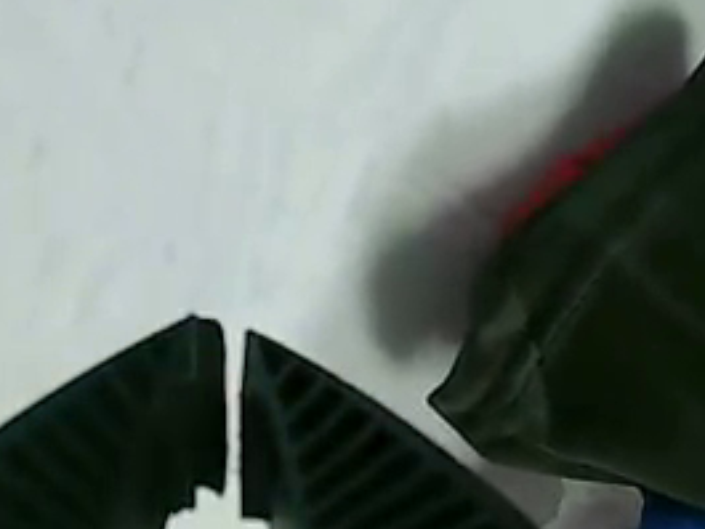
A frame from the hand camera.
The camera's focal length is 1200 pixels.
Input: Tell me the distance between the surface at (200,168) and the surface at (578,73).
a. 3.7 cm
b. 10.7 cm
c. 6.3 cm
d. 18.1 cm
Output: b.
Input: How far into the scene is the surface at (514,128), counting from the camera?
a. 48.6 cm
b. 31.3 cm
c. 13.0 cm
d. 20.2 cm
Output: b.
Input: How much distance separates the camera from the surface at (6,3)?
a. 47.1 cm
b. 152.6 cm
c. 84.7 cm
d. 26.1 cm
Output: d.
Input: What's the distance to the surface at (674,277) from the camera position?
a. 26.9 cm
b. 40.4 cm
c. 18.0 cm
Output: a.
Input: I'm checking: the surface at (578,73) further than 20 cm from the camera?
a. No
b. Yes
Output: b.
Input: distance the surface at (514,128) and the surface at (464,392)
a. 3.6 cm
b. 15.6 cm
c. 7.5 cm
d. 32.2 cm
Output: c.
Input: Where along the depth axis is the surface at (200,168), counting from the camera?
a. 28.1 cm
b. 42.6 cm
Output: a.
